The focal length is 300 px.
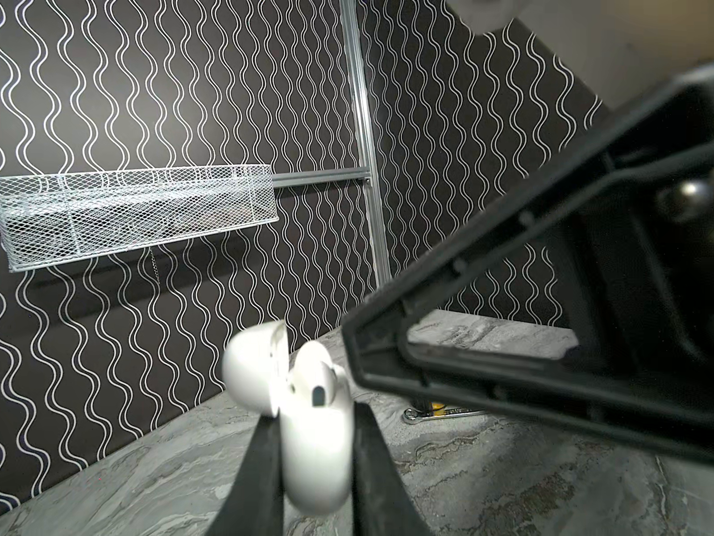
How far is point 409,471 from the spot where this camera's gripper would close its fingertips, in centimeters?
35.8

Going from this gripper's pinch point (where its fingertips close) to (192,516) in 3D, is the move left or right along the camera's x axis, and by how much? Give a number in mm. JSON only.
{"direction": "left", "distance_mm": 188}

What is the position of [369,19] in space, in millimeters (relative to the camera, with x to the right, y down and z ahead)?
(34, -680, 848)

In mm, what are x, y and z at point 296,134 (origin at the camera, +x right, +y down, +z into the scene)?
(-168, -340, 778)

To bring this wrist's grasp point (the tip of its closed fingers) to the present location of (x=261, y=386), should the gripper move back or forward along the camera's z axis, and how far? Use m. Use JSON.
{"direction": "back", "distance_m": 0.018}

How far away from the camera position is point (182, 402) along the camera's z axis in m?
0.580

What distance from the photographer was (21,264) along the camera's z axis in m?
0.312

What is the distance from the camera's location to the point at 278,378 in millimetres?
83

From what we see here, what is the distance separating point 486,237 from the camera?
66 millimetres

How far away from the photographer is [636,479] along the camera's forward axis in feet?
1.192

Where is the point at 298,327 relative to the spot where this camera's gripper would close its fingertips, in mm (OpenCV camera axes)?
(-149, 100, 698)

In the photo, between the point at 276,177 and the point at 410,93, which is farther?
the point at 410,93

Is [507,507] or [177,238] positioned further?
[177,238]

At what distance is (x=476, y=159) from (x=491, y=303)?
13.48 inches

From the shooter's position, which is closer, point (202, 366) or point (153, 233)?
point (153, 233)

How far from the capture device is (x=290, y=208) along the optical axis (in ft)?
2.527

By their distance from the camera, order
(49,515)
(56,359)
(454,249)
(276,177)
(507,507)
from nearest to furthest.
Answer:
(454,249)
(507,507)
(49,515)
(56,359)
(276,177)

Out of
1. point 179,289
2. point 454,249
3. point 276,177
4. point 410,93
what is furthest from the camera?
point 410,93

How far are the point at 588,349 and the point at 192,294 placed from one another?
2.129 feet

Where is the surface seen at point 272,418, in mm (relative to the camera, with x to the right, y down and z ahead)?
(-24, 39, 84)

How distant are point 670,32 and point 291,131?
2.602 ft

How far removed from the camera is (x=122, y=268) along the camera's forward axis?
19.60 inches

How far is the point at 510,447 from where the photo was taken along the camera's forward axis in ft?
1.357

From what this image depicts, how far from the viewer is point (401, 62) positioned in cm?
81.5

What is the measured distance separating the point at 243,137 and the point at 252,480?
2.397 ft

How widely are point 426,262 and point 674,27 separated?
7.5 centimetres

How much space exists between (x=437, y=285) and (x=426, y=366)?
0.017 metres
